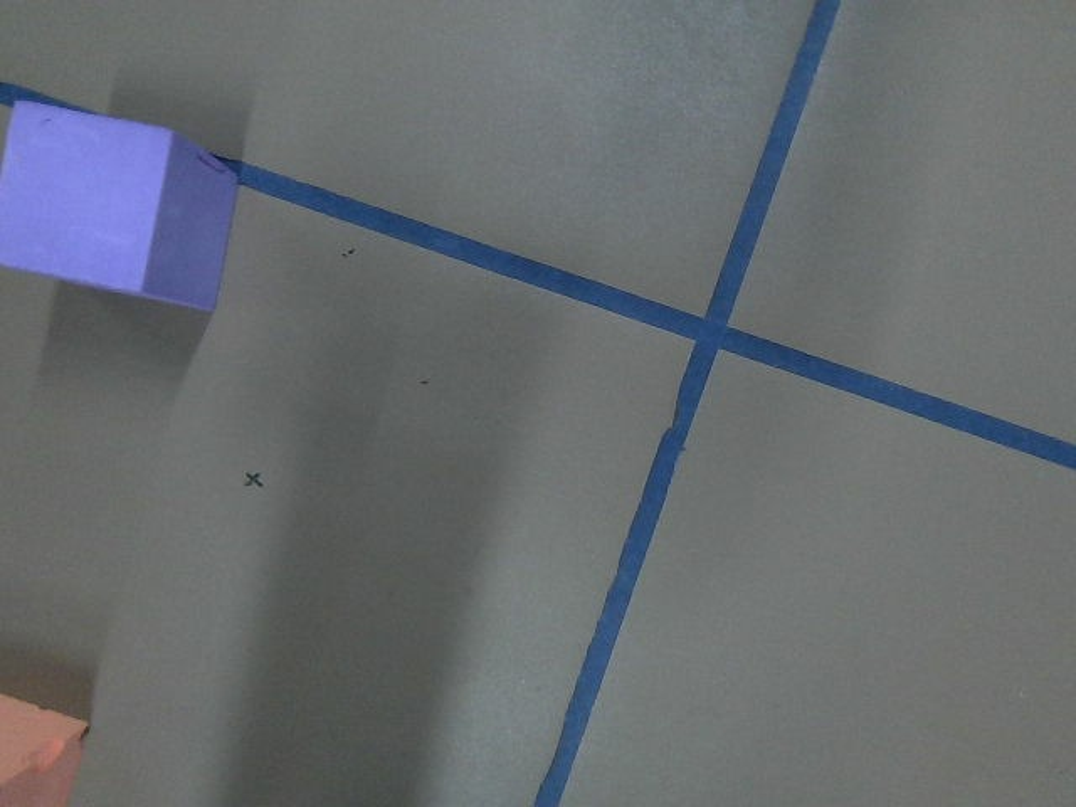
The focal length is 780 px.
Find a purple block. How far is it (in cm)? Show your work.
Position in the image: (118, 205)
Opposite edges: (98, 286), (131, 121)
Size in the image = √((131 − 98)² + (286 − 121)²) = 168 px
Real size ≈ 5.9 cm
Distance = focal length × real size / size in the image = 780 × 5.9 / 168 = 27.4 cm
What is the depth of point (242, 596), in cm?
33.4
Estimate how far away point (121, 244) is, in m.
0.274
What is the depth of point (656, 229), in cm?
33.2
